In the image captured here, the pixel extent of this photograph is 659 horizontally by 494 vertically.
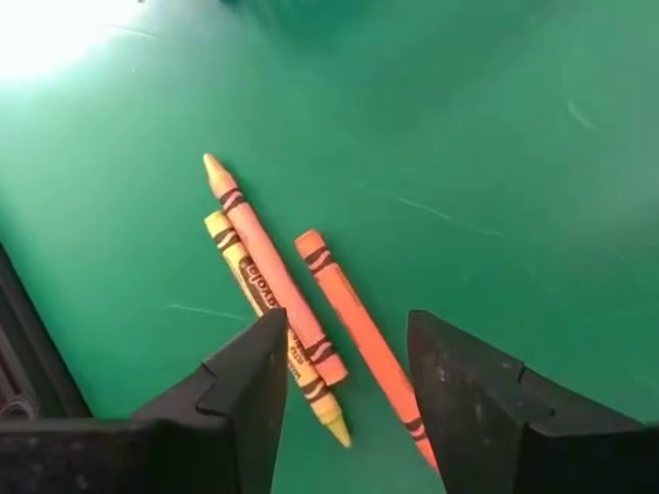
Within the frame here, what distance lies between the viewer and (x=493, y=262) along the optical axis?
132 mm

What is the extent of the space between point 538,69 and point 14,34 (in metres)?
0.221

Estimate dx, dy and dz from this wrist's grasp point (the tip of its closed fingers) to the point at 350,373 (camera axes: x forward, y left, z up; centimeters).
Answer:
(4.0, -0.2, -2.3)

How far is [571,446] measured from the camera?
51 millimetres

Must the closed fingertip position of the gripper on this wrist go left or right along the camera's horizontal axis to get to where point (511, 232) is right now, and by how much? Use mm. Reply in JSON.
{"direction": "right", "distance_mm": 47}

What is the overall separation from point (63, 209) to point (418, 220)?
0.158 metres

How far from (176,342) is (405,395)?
0.309ft

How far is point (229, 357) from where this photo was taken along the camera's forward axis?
0.076 metres

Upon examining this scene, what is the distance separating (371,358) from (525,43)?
10.2 centimetres

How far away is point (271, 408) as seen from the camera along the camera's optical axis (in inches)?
3.12

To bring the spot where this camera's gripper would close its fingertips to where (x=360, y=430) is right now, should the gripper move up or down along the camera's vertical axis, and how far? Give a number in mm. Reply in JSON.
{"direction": "down", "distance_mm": 42}

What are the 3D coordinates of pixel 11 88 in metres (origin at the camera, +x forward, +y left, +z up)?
(0.201, 0.150, 0.075)

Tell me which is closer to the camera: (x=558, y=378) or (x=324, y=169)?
(x=558, y=378)

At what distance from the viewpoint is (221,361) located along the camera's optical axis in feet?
0.243

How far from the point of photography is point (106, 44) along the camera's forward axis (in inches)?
7.01

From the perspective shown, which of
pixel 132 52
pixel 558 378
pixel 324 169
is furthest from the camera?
pixel 132 52

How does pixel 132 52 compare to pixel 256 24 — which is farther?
pixel 132 52

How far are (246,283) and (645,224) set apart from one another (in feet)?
0.387

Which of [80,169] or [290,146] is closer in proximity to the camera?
[290,146]

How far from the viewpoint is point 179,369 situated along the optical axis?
17.8 cm

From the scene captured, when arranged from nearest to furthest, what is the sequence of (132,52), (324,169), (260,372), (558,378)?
1. (260,372)
2. (558,378)
3. (324,169)
4. (132,52)

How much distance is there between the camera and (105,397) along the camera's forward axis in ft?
0.638

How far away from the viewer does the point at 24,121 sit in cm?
19.9

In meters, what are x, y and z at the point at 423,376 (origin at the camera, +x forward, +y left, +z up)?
(0.093, -0.019, -0.027)

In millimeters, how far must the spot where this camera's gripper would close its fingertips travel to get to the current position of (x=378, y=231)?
44

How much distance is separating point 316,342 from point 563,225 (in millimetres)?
81

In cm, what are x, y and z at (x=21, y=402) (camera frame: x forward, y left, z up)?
(19.0, 13.8, -7.0)
